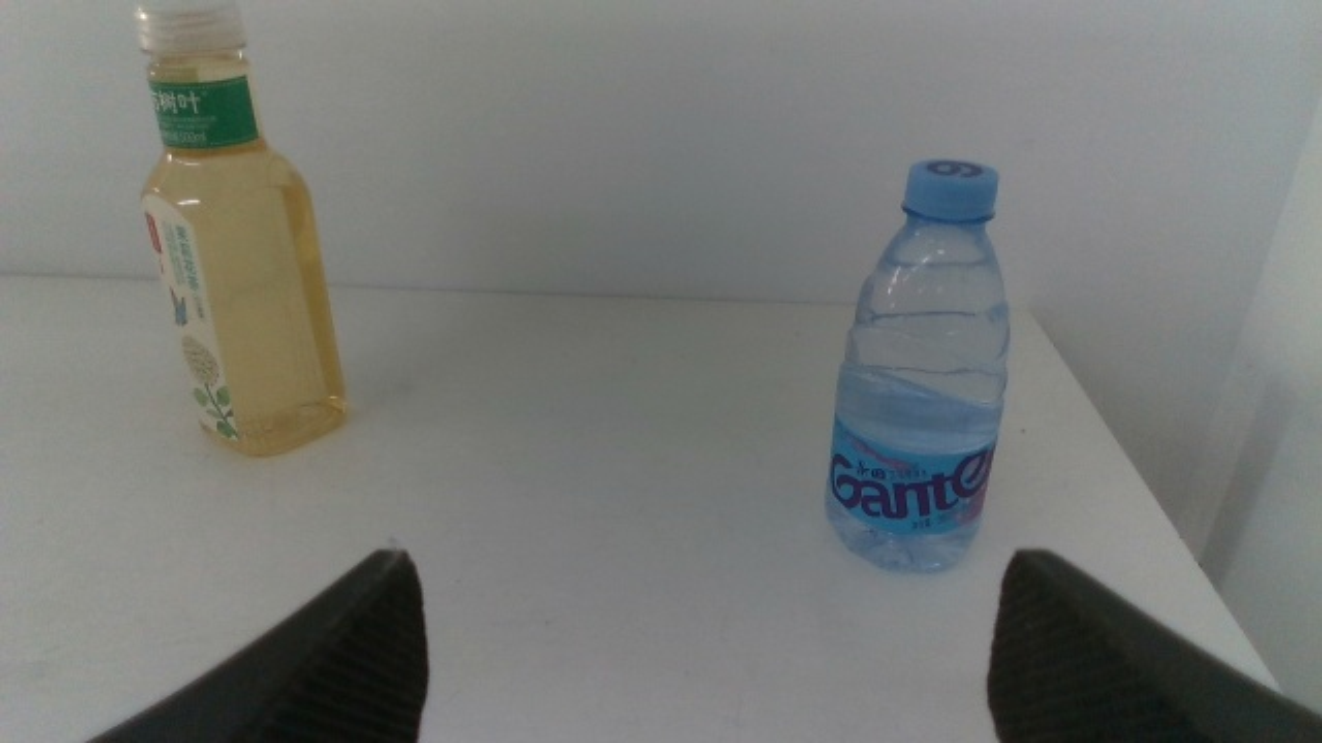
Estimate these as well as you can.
Input: How broad is the bottle located at column 920, row 384 (mm)?
Output: 60 mm
Input: From where this photo was taken, how far away is the bottle located at column 920, row 384 (mm)?
Output: 351 mm
Input: What's the biggest dimension of the bottle located at column 920, row 384 (mm)?
Output: 162 mm
